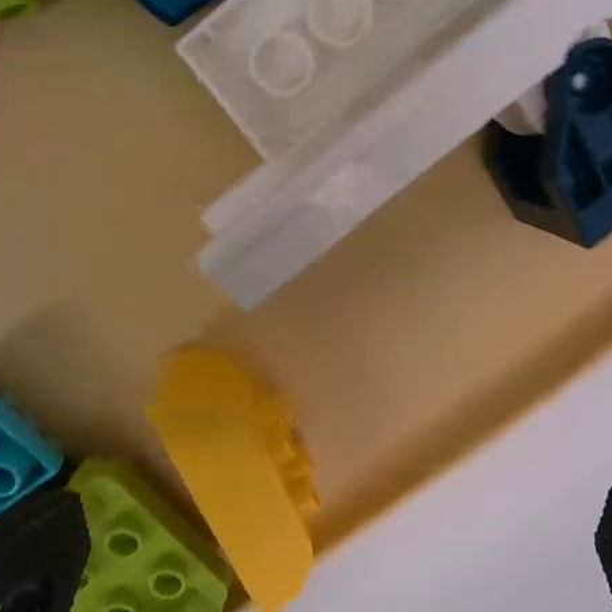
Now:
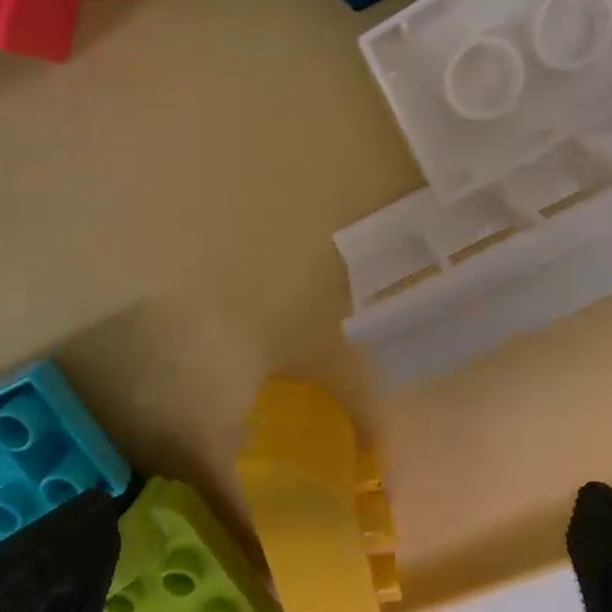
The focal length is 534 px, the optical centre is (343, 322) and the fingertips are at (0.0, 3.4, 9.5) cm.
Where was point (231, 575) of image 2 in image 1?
[173, 535]
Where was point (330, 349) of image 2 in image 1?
[215, 313]
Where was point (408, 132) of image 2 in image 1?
[234, 116]
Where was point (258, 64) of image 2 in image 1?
[101, 83]
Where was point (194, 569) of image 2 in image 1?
[135, 528]
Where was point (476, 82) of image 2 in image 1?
[278, 68]
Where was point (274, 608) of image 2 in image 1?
[223, 565]
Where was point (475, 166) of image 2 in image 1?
[294, 134]
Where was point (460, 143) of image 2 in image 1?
[278, 118]
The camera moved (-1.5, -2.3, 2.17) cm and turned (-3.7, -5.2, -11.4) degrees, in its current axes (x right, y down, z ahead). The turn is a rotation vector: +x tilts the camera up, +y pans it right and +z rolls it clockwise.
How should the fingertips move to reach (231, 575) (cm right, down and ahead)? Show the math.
Match in image 1: (173, 535)
Lens distortion: small
Corrected for the turn = (173, 535) rotated by (3.7, 5.2, 11.4) degrees = (194, 460)
Disparity in y = 460 - 575 = -115 px
Pixels from centre = 460 - 322 = 138 px
Depth = (focal length * move down - pixels from centre * move ahead) / disparity = (534 * (-2.3) - 138 * 2.17) / (-115) = (-1228.2 - 299.46) / (-115) = -1527.66 / (-115) = 13.3 cm
Right of the camera = (x - centre x) * depth / focal length = (231 - 343) * 13.3 / 534 = -2.8 cm
Down from the camera = (y - centre y) * depth / focal length = (575 - 322) * 13.3 / 534 = 6.3 cm
Offset = (right, down, depth) - fingertips = (-2.8, 6.3, 13.3) - (0.0, 3.4, 9.5) = (-2.8, 2.9, 3.8) cm
Would closing now pinch that exact spot? no
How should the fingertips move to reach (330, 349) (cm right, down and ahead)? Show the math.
Match in image 1: (215, 313)
Lens distortion: small
Corrected for the turn = (215, 313) rotated by (3.7, 5.2, 11.4) degrees = (272, 259)
Disparity in y = 259 - 349 = -90 px
Pixels from centre = 259 - 322 = -63 px
Depth = (focal length * move down - pixels from centre * move ahead) / disparity = (534 * (-2.3) - (-63) * 2.17) / (-90) = (-1228.2 - (-136.71)) / (-90) = -1091.49 / (-90) = 12.1 cm
Right of the camera = (x - centre x) * depth / focal length = (330 - 343) * 12.1 / 534 = -0.3 cm
Down from the camera = (y - centre y) * depth / focal length = (349 - 322) * 12.1 / 534 = 0.6 cm
Offset = (right, down, depth) - fingertips = (-0.3, 0.6, 12.1) - (0.0, 3.4, 9.5) = (-0.3, -2.8, 2.6) cm
Would closing now pinch that exact spot? no
